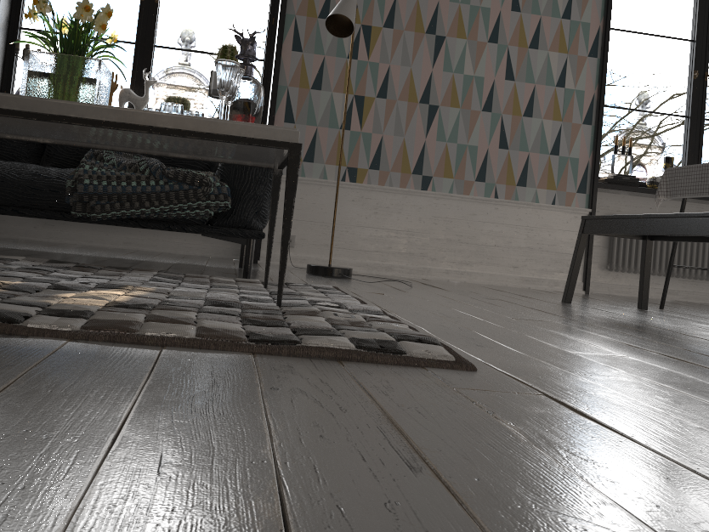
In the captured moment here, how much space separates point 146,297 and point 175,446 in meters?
1.19

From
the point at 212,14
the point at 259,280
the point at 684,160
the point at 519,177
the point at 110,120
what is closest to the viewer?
the point at 110,120

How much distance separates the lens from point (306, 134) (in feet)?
16.3

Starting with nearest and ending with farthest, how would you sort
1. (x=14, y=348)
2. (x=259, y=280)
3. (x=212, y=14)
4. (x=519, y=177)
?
1. (x=14, y=348)
2. (x=259, y=280)
3. (x=519, y=177)
4. (x=212, y=14)

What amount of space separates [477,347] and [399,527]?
121 centimetres

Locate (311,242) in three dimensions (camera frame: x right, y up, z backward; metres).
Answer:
(-0.29, 0.16, -5.01)

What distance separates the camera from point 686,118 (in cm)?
569

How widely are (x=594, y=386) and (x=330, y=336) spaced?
506mm

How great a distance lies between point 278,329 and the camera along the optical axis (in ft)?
5.16

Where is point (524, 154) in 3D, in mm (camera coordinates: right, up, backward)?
(1188, 783, -5236)

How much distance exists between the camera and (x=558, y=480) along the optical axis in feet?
2.57

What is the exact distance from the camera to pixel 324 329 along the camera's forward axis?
5.25ft

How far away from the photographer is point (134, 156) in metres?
3.48

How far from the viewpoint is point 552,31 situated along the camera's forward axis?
5.23 meters

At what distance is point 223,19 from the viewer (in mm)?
34809

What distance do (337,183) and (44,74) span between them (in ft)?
7.27

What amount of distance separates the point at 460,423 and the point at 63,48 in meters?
1.83

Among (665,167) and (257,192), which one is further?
(665,167)

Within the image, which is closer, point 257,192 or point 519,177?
point 257,192

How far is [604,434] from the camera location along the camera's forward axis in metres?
1.02

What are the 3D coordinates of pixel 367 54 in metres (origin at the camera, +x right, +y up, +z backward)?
(0.09, 1.44, -5.02)

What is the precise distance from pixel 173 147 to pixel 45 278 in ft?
1.85
